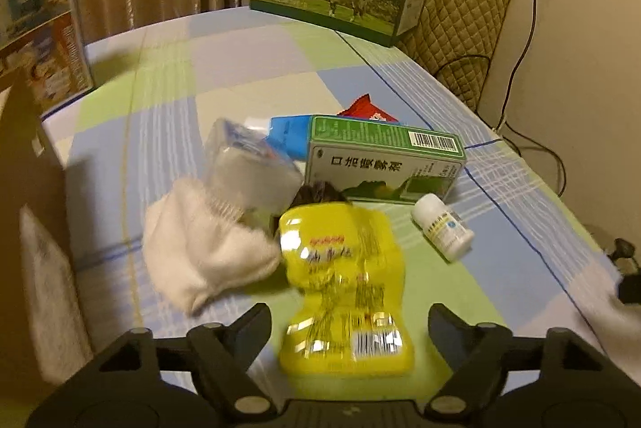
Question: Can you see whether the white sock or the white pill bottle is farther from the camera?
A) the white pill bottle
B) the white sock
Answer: A) the white pill bottle

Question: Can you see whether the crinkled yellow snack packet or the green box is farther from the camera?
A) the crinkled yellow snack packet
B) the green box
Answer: B) the green box

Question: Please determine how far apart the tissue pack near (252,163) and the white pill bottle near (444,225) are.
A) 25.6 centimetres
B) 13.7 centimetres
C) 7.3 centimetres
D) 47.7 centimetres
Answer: B) 13.7 centimetres

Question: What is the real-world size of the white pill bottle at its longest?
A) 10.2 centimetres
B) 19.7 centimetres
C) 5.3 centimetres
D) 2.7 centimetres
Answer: C) 5.3 centimetres

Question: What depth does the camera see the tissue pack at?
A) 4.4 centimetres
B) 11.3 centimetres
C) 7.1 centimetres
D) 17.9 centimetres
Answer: D) 17.9 centimetres

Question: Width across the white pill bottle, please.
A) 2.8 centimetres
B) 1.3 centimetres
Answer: A) 2.8 centimetres

